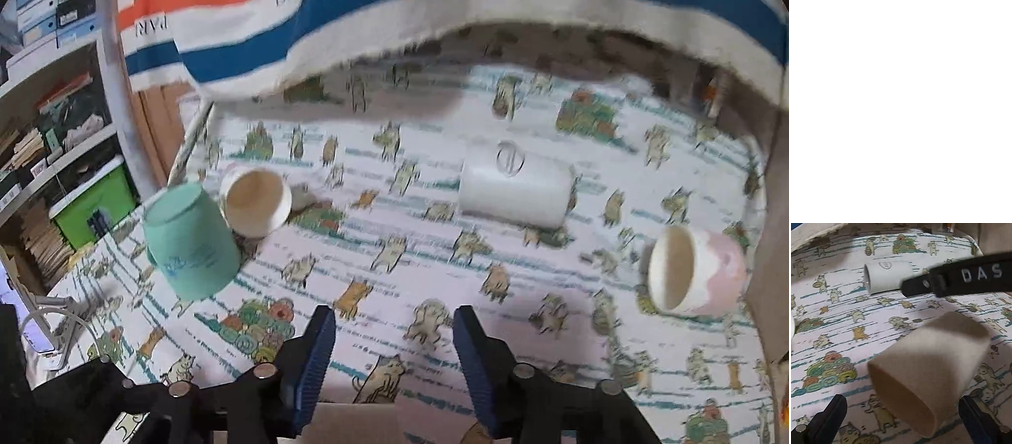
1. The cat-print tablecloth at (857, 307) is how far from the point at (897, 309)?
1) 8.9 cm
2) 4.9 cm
1
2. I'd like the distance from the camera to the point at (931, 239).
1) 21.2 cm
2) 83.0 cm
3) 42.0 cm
3
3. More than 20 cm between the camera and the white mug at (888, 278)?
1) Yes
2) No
1
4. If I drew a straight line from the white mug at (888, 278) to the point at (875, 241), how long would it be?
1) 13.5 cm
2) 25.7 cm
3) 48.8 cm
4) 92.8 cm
1
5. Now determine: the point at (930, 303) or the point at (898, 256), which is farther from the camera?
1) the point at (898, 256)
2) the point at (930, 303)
1
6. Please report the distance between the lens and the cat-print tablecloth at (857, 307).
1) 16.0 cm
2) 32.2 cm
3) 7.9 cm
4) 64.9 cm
2
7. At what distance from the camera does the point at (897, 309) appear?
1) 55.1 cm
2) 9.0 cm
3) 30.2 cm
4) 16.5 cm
3
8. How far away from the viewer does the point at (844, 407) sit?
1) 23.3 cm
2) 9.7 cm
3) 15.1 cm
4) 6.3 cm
2
